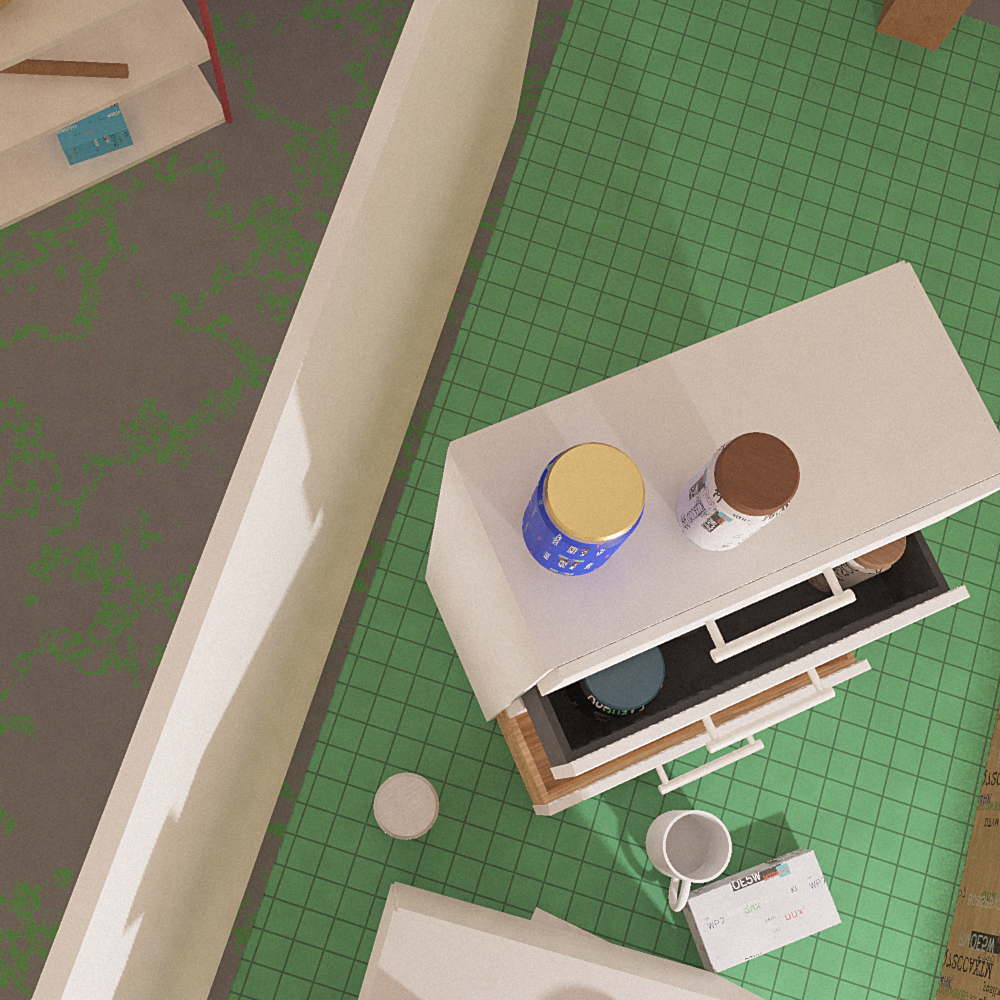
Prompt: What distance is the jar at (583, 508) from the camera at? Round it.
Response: around 0.9 m

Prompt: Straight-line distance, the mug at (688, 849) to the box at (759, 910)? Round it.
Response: around 0.1 m

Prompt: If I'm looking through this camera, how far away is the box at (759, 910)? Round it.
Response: around 1.5 m

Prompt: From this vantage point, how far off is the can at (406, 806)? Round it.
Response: around 1.5 m

